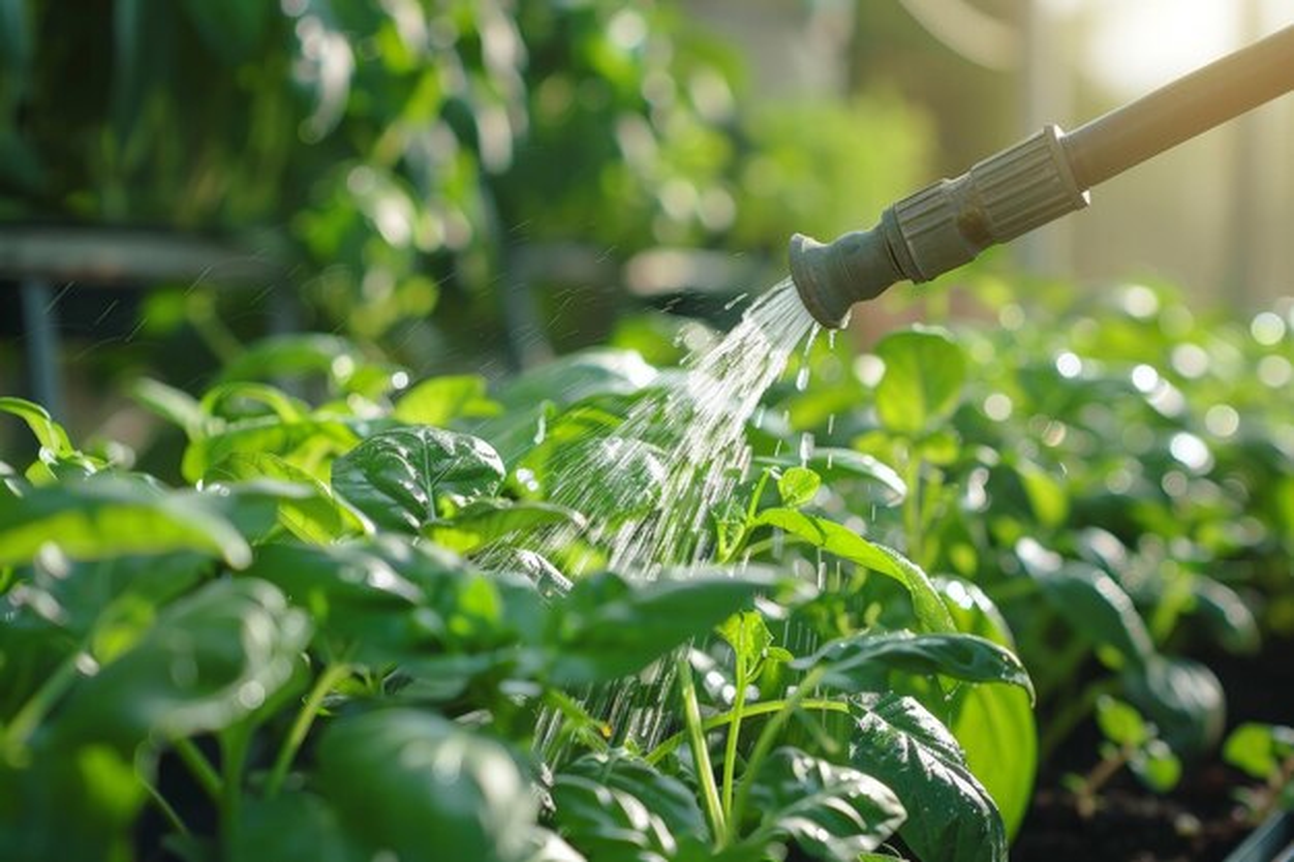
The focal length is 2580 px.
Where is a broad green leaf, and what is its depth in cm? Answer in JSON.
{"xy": [191, 668], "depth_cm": 64.9}
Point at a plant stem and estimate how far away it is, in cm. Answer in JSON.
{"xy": [745, 714], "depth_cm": 88.4}
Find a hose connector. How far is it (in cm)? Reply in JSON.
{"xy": [939, 228], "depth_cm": 92.7}
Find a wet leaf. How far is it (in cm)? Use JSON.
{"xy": [912, 660], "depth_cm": 80.6}
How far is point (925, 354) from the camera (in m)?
1.12
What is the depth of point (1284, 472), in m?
1.55
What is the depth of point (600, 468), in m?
0.98
